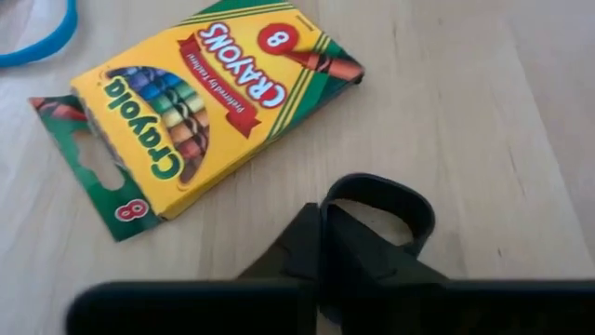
depth of the crayon box located at (209, 93):
118 mm
depth to point (562, 61):
140 mm
point (34, 33) range from camera:
137 mm
point (485, 255) distance from viewpoint:
108 mm
point (337, 180) camera distance:
117 mm
point (83, 93) depth:
118 mm
camera range to point (150, 142):
111 mm
